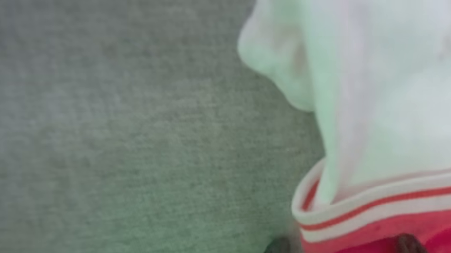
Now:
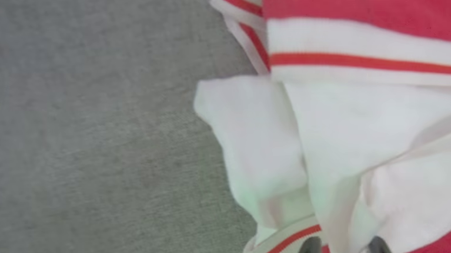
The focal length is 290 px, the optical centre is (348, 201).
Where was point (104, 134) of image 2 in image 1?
[160, 183]
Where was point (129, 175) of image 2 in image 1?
[188, 242]
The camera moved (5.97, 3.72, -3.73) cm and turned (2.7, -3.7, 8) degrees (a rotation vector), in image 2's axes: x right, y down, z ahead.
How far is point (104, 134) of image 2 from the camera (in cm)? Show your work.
In image 1: (160, 183)
Lens distortion: too large to triangulate
Depth ~ 12.7 cm
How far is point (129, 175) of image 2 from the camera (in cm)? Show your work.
In image 1: (188, 242)
Lens distortion: too large to triangulate
Depth ~ 13.3 cm
